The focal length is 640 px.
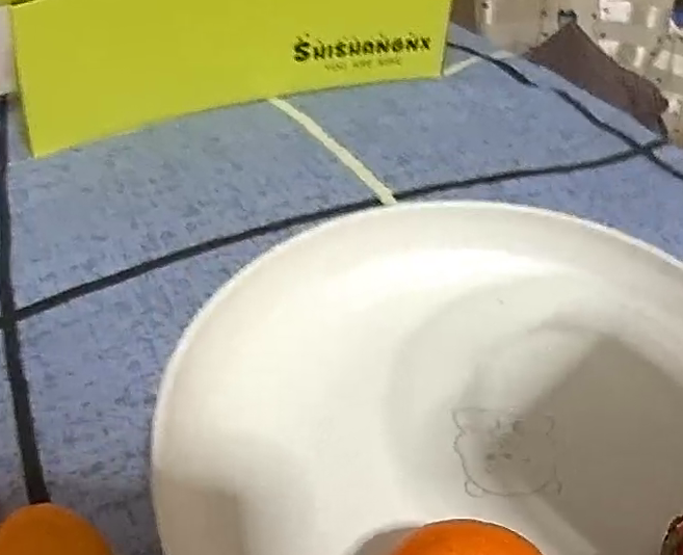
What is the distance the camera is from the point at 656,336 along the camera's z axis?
0.201m

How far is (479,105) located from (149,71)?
196mm

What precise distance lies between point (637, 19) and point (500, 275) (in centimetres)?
67.6

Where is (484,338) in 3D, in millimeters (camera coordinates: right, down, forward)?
(47, 20, 207)

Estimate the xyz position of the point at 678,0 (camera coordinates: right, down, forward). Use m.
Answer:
(0.404, -0.395, 0.709)

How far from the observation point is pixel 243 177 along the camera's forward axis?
12.09 inches

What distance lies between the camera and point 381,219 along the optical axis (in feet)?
0.720

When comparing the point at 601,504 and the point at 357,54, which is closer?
the point at 601,504

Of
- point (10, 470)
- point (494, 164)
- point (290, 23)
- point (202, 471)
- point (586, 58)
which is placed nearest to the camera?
point (202, 471)

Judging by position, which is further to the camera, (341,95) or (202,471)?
(341,95)

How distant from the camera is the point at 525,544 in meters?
0.117

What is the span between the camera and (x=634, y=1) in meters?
0.705

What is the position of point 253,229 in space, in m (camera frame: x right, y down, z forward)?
(-0.037, -0.021, 0.270)

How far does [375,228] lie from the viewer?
21.8 centimetres

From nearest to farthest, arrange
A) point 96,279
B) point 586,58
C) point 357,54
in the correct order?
point 96,279 → point 357,54 → point 586,58

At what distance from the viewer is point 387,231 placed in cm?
22.0

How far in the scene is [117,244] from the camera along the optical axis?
26.4cm

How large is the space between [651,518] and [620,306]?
0.085 meters

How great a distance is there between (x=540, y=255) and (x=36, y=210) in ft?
0.767

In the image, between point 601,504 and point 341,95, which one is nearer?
point 601,504

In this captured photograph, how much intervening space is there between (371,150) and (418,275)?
0.125 m

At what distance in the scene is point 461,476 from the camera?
0.542 ft

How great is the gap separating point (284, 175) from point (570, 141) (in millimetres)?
162
